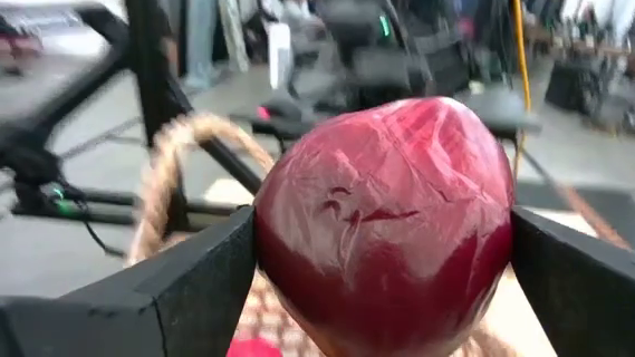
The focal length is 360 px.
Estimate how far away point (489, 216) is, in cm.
8.7
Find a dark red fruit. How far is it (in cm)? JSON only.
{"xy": [382, 223], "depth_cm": 8.4}
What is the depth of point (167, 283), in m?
0.062
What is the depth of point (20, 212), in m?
0.595
